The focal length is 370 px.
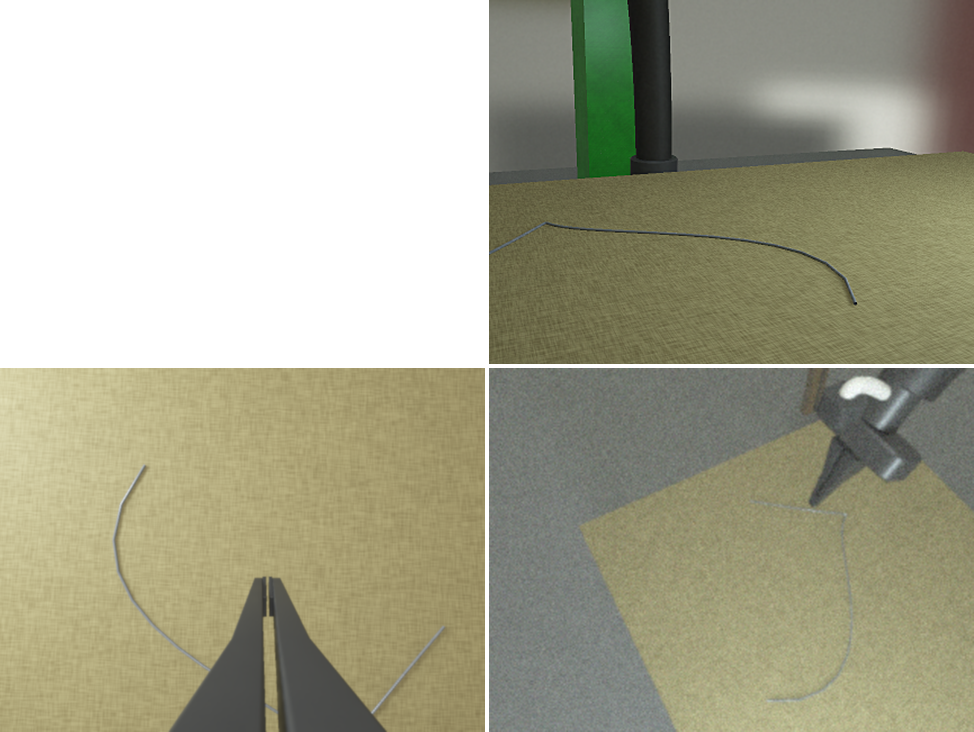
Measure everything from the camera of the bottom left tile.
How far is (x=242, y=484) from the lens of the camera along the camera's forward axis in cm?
43.0

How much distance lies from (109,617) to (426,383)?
46.0cm

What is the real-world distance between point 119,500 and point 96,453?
62 millimetres

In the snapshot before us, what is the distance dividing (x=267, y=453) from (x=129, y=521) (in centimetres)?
17.7

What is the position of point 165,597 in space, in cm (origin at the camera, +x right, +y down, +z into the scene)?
(-8.7, 5.4, 42.8)

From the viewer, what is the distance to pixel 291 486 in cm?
42.6

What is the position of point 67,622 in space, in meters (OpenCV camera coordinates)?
(-0.197, 0.082, 0.434)

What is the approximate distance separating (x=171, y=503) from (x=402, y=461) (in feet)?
0.894

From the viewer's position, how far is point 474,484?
41.0cm

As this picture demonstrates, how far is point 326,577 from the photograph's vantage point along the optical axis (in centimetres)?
41.6

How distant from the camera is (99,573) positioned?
0.435 meters

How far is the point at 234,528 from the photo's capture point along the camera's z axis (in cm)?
42.7

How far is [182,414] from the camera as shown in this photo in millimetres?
441

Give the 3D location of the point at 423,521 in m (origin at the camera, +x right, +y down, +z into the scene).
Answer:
(0.208, -0.033, 0.412)

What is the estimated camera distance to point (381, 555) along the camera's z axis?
0.413 metres

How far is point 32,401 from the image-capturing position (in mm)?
455

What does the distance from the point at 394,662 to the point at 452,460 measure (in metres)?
0.242
